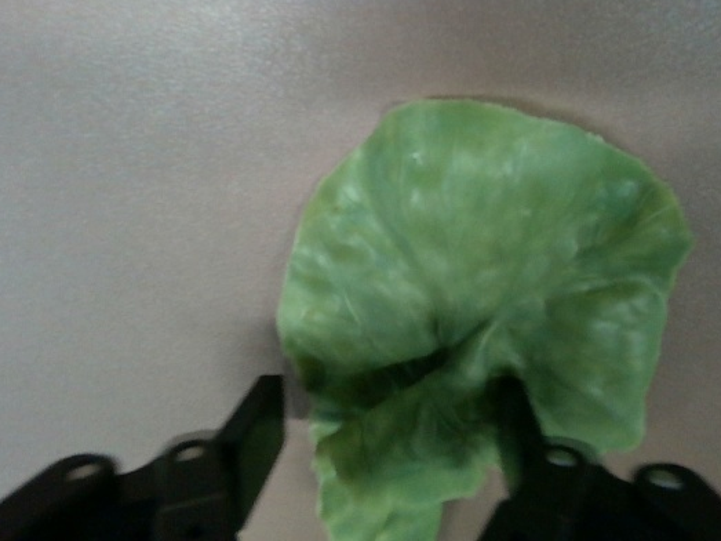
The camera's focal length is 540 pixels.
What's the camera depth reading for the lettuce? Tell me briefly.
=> Around 13.5 centimeters.
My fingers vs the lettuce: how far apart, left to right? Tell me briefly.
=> Maybe 2.5 centimeters right.
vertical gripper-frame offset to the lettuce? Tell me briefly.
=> Offset is 4.2 centimeters up.
